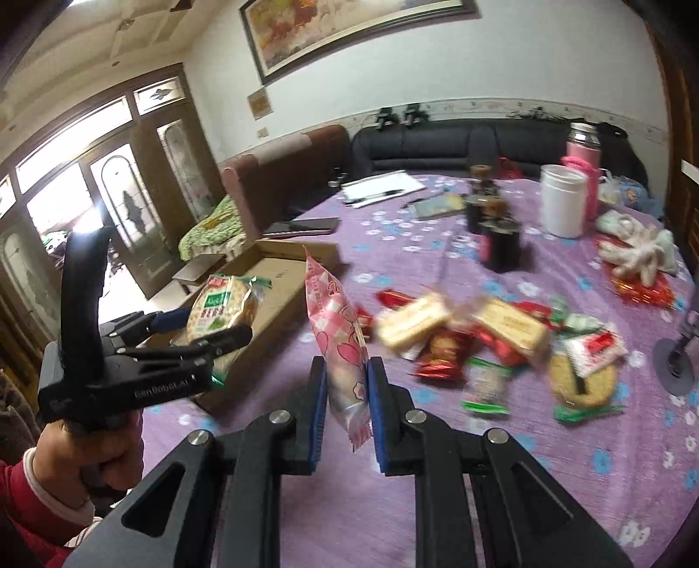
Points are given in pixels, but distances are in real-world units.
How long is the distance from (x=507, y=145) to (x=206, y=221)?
104.15 inches

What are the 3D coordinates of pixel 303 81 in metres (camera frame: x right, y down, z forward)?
(-0.360, -1.735, 1.663)

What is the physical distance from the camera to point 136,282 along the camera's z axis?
2425 millimetres

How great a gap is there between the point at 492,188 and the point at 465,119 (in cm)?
127.1

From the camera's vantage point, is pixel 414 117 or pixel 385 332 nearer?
pixel 385 332

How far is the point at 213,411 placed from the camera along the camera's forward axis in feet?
0.83

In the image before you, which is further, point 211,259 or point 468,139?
point 211,259

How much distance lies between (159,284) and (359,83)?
2981 millimetres

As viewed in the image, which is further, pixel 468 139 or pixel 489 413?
pixel 468 139

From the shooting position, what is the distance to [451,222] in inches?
18.04

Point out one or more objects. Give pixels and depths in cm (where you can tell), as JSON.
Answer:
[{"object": "pink bottle", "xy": [593, 184]}, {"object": "white canister", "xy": [561, 201], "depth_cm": 30.3}, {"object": "pink snack bag", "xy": [337, 345], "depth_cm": 11.8}, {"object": "dark flat case", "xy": [302, 227], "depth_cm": 57.0}]

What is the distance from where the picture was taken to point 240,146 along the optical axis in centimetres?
259.4

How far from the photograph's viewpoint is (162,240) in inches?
103.32

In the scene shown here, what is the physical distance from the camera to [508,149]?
3.475 ft

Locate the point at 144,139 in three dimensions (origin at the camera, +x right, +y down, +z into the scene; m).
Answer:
(-2.360, -1.791, 2.052)

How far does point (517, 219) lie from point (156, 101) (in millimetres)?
3770

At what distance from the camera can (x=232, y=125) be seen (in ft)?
7.94

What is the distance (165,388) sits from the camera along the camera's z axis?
120 mm
